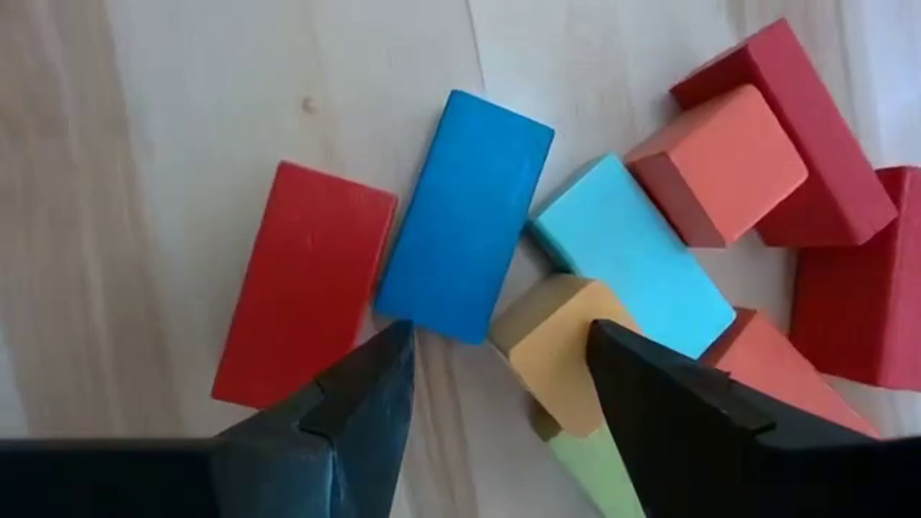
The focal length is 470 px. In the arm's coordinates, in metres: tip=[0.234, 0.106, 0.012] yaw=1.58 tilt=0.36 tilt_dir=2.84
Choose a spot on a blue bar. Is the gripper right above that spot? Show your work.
Blue bar: pixel (466, 216)
Where the gripper would land: (513, 341)
Error right in the image ≈ -0.010 m
Error up in the image ≈ 0.029 m
Image right, in the arm's axes = (cos(yaw), sin(yaw)) = (cos(1.58), sin(1.58)) = (-0.009, 1.000)
Image up, in the arm's axes = (-sin(yaw), cos(yaw)) = (-1.000, -0.009)
Move = error right × image right + error up × image up = -0.010 × (-0.009, 1.000) + 0.029 × (-1.000, -0.009) = (-0.029, -0.010) m
Goal = tip + move = (0.234, 0.106) + (-0.029, -0.010) = (0.205, 0.096) m
Length of the move = √((-0.029)² + (-0.010)²) = 0.031 m
Lined up (within 0.02 m)? 0.031 ≥ 0.02, so no
